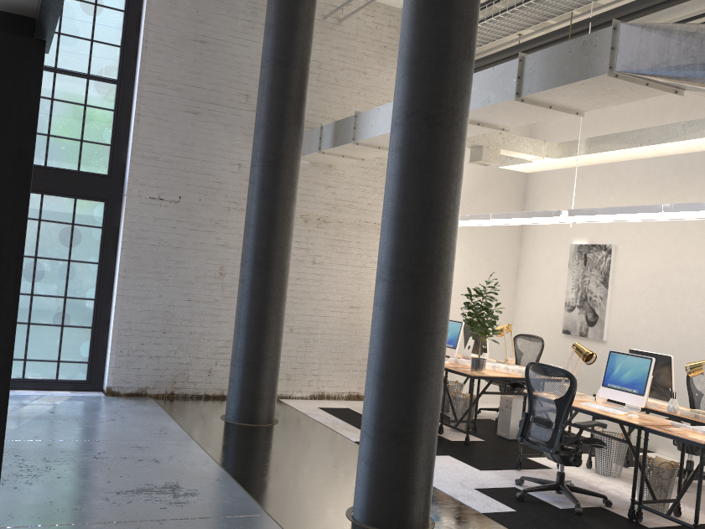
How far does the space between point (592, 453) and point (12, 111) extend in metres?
6.55

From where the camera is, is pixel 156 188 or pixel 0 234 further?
pixel 156 188

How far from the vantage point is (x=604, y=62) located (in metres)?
4.57

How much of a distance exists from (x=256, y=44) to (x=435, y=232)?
16.7ft

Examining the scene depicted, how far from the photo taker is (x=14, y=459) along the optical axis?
5539mm

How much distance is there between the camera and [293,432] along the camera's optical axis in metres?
7.50

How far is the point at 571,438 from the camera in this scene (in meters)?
5.73

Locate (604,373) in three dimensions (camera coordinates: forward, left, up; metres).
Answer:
(6.54, -2.20, -0.95)

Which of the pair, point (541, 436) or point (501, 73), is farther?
point (541, 436)

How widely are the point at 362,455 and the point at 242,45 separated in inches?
225

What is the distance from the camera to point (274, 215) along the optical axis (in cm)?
767

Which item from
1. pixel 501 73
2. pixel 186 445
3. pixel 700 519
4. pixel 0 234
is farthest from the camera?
pixel 186 445

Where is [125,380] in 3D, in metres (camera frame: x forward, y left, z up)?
(8.44, 2.60, -1.32)

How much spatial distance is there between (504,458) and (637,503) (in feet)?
5.78

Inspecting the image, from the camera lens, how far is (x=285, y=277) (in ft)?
25.6

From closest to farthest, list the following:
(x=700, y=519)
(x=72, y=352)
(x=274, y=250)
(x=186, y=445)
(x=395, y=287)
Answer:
(x=395, y=287), (x=700, y=519), (x=186, y=445), (x=274, y=250), (x=72, y=352)

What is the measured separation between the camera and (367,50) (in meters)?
9.66

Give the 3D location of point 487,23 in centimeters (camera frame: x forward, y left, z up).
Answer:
(839, -151, 271)

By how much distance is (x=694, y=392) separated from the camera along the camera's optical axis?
24.1ft

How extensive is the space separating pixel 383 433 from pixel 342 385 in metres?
4.80

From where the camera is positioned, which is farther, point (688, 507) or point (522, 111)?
point (688, 507)

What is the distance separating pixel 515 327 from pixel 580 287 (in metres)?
1.44

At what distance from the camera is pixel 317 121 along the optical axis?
9.38 metres
